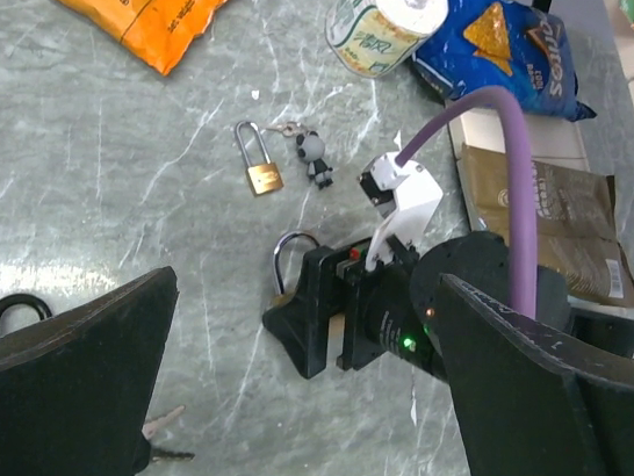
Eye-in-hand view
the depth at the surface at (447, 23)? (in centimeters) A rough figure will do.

53 centimeters.

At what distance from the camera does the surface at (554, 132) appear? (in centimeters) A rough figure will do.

63 centimeters.

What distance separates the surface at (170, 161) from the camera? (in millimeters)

403 millimeters.

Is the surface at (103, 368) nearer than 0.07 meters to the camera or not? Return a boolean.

False

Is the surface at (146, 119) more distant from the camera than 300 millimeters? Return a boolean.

True

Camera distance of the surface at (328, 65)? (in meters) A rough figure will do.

0.50 meters.

